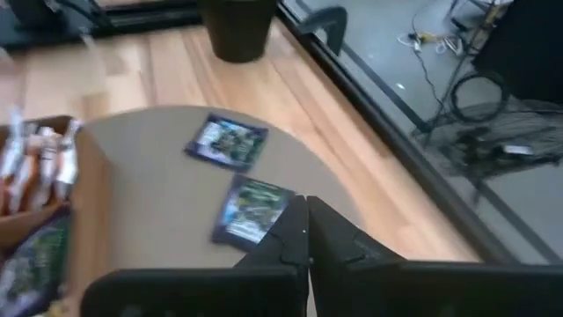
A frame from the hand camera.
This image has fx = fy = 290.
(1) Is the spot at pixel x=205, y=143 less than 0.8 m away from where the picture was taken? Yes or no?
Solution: yes
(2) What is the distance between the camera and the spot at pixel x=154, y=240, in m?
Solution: 0.252 m
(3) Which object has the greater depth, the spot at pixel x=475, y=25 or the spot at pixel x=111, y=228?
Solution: the spot at pixel x=475, y=25
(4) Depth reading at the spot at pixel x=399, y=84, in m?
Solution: 1.815 m
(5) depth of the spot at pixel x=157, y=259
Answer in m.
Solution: 0.242 m
